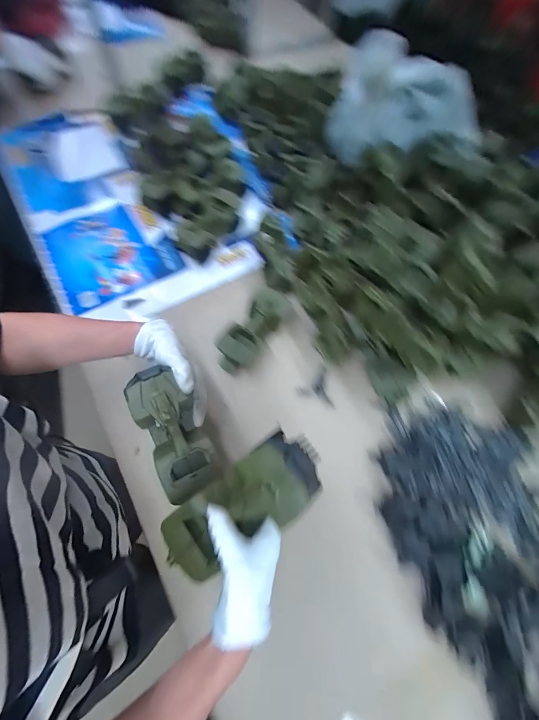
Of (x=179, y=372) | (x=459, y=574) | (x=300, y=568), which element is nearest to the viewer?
(x=179, y=372)

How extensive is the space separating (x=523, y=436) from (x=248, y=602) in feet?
1.840

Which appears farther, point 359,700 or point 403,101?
point 403,101

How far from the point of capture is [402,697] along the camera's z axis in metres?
0.415

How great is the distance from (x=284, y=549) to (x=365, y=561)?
148 millimetres

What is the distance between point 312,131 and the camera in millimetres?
801

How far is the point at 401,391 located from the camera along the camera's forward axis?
0.557m

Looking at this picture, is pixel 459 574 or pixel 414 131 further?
pixel 414 131

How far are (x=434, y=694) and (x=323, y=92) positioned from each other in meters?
1.292

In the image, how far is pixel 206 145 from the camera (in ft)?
2.340

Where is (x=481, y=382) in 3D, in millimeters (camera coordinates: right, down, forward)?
(406, 44, 565)

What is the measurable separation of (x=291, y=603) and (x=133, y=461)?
37.2 centimetres

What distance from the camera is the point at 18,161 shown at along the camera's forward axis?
0.750 meters

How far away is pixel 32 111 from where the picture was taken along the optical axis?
0.821m

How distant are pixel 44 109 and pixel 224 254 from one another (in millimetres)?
711

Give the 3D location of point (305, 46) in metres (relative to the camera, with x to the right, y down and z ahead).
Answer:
(0.117, -1.013, 0.956)

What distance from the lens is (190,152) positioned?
0.700 metres

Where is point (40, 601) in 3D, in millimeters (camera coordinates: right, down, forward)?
(-156, 164, 201)

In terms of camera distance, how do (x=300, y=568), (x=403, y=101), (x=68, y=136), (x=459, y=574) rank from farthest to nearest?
1. (x=68, y=136)
2. (x=403, y=101)
3. (x=300, y=568)
4. (x=459, y=574)

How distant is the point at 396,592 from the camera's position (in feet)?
1.579

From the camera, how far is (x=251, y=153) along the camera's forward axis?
76.8 centimetres

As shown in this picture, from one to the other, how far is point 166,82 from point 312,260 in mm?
767

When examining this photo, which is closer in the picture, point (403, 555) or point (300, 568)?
point (403, 555)
